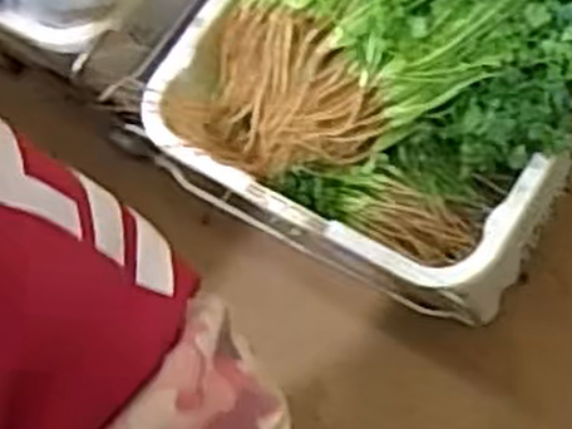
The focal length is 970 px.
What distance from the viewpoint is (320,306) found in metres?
1.476

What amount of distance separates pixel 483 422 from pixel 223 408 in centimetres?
107.4

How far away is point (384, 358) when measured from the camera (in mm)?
1437

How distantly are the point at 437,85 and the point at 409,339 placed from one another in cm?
46.6

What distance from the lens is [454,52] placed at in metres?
1.085

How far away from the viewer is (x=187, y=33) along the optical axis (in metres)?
1.275

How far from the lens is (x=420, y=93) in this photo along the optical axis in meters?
1.109

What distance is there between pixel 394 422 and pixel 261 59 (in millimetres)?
562

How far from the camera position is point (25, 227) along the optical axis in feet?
1.003

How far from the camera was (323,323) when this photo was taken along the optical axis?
1473 mm

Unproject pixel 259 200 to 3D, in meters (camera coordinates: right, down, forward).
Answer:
(-0.027, -0.016, 1.155)

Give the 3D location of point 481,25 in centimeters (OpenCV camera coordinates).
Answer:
(21.7, -21.3, 107.7)

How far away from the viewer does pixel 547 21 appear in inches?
41.73

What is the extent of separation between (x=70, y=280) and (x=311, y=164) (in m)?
0.883

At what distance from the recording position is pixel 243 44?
1.211m

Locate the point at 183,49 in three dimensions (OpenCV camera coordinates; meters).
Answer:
(-0.117, -0.201, 1.260)

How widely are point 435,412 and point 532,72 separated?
554 mm
